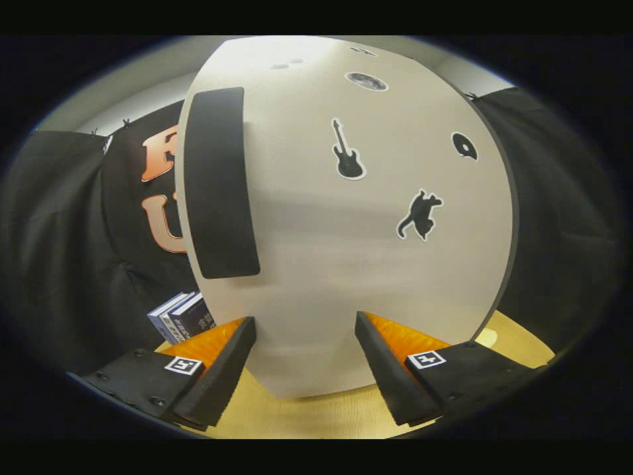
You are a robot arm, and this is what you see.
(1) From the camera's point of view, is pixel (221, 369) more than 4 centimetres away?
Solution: yep
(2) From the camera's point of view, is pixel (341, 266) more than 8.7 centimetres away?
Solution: yep
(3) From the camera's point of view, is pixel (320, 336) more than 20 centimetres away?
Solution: nope
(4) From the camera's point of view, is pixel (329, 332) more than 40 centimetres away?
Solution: nope
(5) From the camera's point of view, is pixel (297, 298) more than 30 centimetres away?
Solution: nope
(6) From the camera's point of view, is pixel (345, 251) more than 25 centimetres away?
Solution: nope
